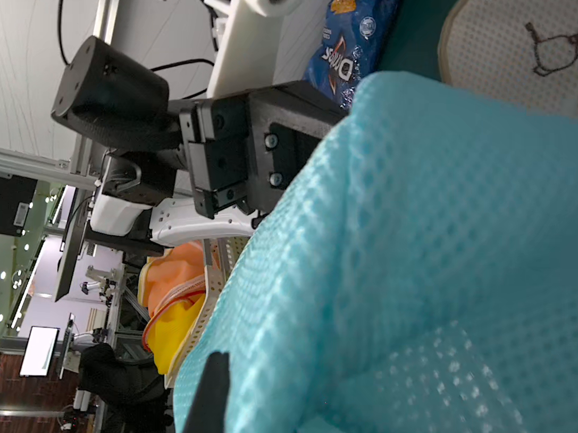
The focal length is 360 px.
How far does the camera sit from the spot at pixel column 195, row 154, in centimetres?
20.9 centimetres

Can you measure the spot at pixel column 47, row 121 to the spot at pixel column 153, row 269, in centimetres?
35.2 centimetres

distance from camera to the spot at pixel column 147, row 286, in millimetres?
756 millimetres

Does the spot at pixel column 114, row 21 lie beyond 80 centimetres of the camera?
No

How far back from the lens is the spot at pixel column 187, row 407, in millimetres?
104 millimetres

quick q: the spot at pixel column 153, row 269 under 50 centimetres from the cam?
No

